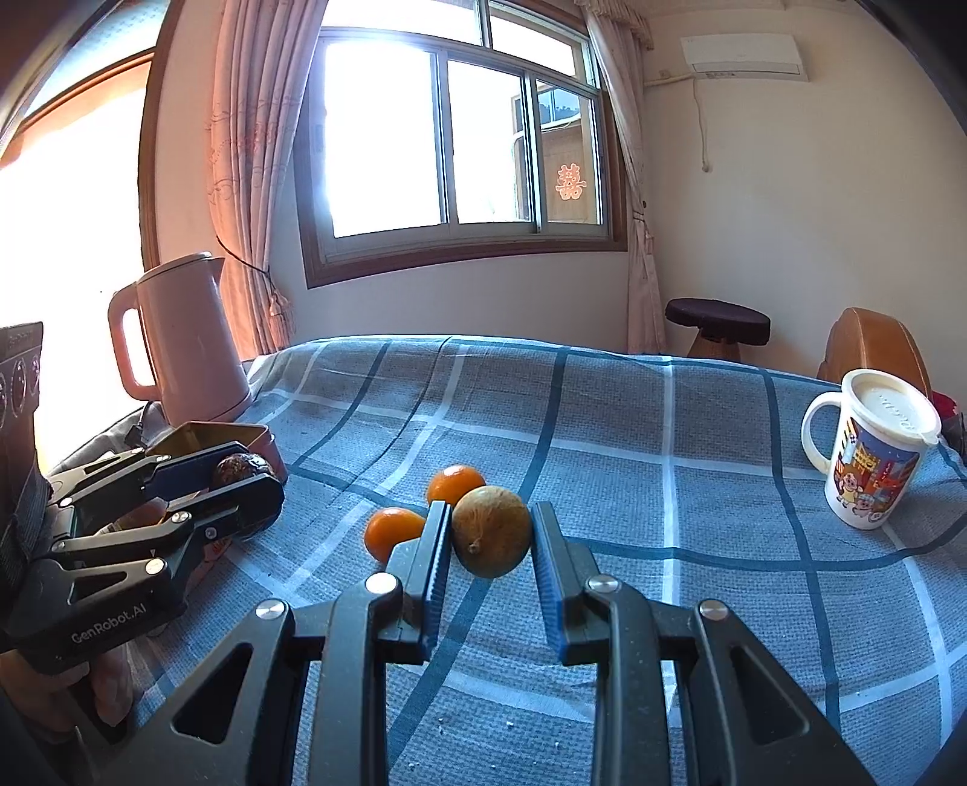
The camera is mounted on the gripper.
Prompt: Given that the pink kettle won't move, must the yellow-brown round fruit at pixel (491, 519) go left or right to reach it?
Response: left

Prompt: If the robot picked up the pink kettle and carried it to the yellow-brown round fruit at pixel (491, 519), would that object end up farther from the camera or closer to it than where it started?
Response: closer

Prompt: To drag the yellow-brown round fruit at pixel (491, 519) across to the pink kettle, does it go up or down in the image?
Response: up

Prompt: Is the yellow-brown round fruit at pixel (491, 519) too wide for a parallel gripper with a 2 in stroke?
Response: nope

